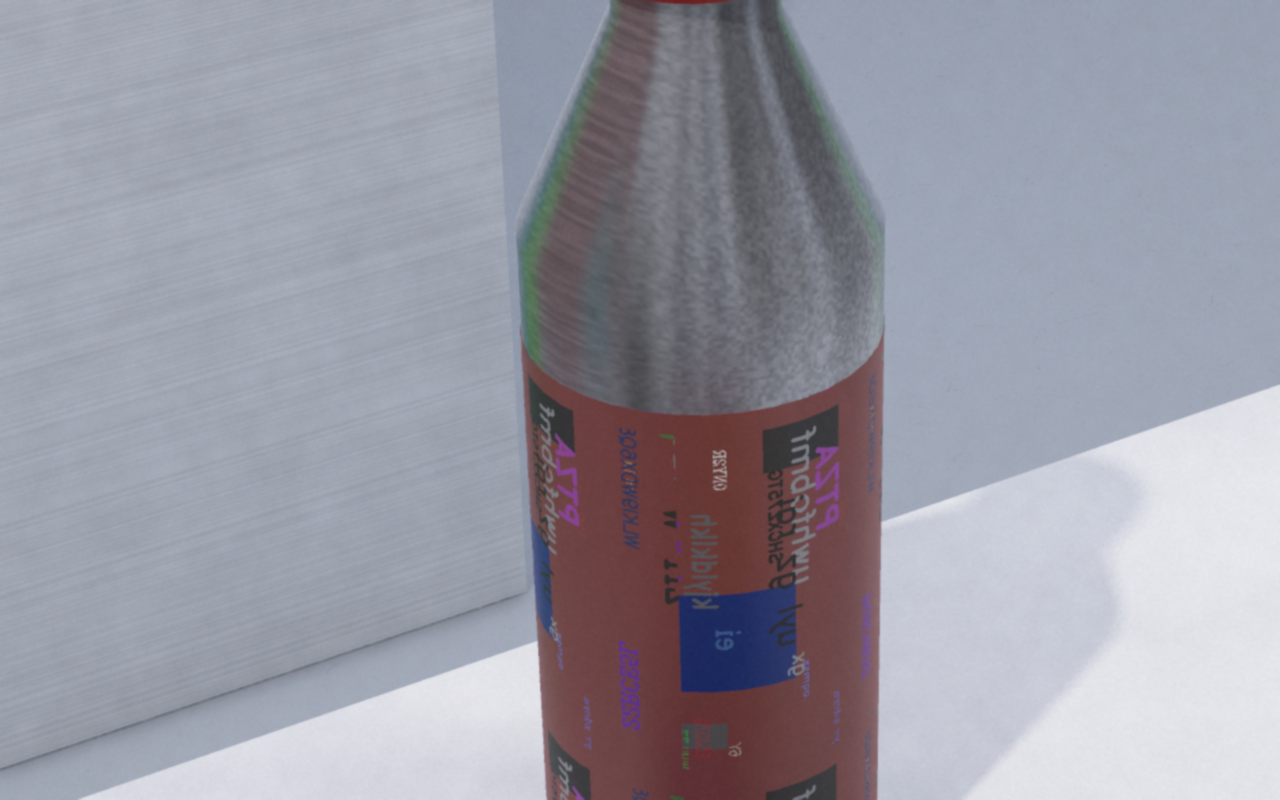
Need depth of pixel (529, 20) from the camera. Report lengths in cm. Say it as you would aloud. two hundred sixty-two centimetres
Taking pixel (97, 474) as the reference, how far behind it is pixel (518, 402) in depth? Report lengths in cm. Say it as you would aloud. forty centimetres
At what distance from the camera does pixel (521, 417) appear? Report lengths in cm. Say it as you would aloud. two hundred six centimetres
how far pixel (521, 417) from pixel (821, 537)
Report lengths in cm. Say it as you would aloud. one hundred fifty-eight centimetres
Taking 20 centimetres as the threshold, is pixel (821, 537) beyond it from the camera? yes
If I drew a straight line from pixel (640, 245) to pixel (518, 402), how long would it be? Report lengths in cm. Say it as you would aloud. one hundred sixty-three centimetres
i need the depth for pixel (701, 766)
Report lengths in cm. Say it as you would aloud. forty-nine centimetres
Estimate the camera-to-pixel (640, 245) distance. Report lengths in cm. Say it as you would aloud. forty-five centimetres
